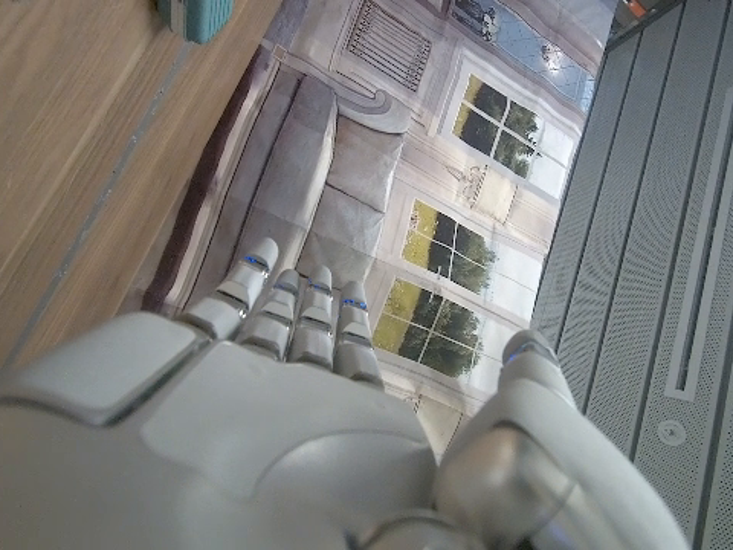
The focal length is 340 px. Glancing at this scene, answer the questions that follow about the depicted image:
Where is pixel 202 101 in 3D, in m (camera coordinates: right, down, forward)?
(-0.264, -0.258, 0.562)

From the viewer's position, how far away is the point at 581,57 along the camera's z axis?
1031 millimetres

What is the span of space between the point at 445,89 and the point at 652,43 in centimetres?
201.1

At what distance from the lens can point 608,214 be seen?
1.688m

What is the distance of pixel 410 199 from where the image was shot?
0.811 m

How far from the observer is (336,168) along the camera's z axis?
752 mm

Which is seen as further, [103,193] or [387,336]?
[387,336]

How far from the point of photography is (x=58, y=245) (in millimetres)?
348

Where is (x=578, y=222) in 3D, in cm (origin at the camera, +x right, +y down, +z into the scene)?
(115.6, -26.4, 183.8)

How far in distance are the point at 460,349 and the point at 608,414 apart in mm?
911

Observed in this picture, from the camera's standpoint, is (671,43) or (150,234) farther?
(671,43)

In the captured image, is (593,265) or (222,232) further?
(593,265)

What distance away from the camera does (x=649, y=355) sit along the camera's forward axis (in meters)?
1.237

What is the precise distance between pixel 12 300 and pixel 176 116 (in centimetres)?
29.2

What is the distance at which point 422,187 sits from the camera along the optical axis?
0.831 m

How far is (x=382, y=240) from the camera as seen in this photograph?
0.756 m

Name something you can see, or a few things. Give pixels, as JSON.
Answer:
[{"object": "soap box", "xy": [199, 16]}]

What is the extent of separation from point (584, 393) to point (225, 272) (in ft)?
4.778
